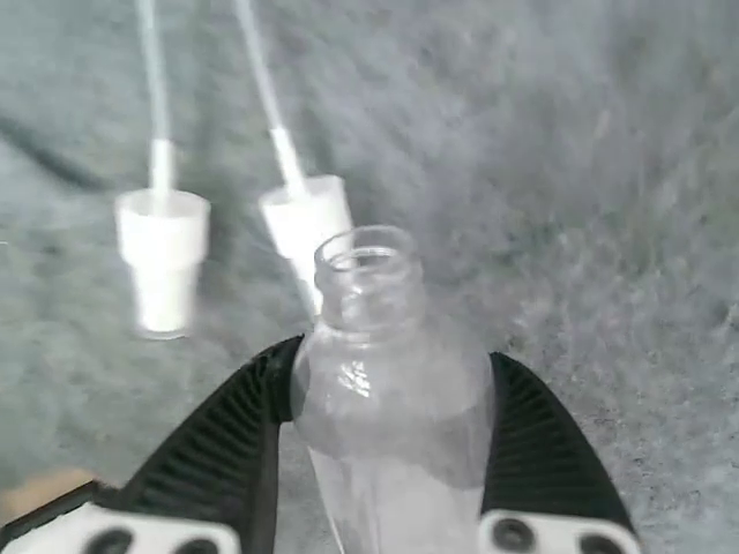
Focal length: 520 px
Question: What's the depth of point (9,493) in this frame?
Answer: 21.1cm

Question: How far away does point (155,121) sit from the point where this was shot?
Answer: 15.4cm

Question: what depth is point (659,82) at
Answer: 14.7cm

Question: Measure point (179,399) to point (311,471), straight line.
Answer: 5.7cm

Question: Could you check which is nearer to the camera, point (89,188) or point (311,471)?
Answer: point (89,188)

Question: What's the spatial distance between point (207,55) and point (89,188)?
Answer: 5.6cm

